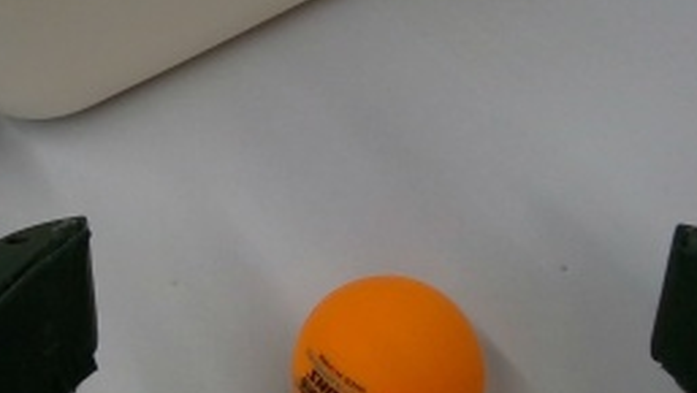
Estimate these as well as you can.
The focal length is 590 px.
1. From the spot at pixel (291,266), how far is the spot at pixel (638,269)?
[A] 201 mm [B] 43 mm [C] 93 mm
C
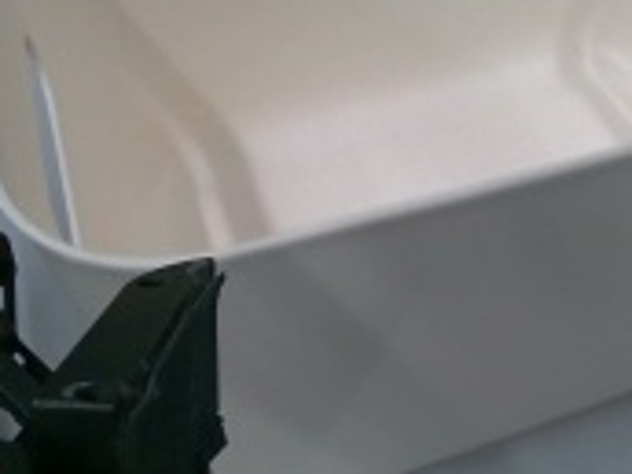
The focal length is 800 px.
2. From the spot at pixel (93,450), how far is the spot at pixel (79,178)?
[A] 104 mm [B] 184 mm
B
